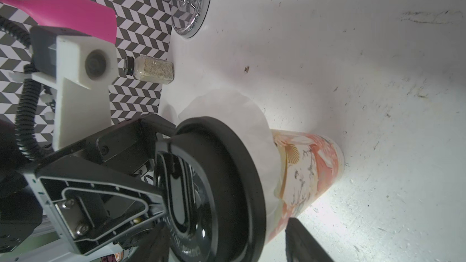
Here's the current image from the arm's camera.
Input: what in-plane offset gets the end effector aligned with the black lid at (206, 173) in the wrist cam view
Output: 0.2 centimetres left, 3.1 centimetres up
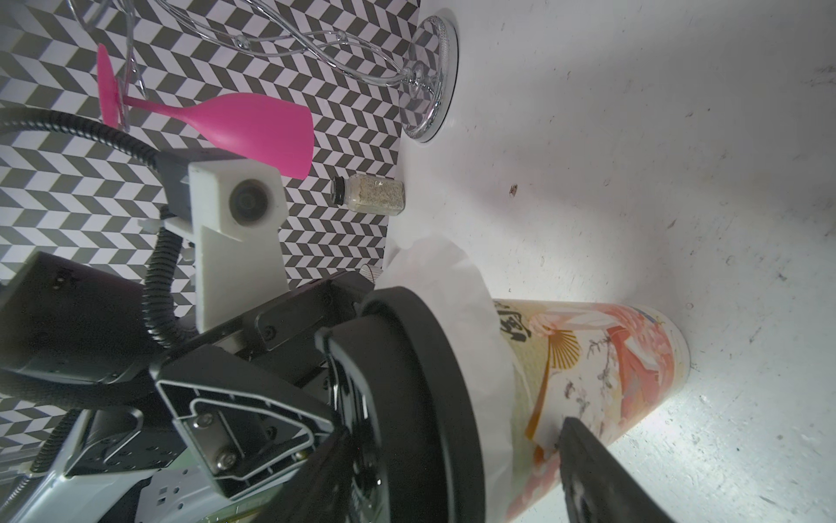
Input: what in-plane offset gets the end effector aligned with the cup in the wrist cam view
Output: 6.7 centimetres right, 0.7 centimetres up
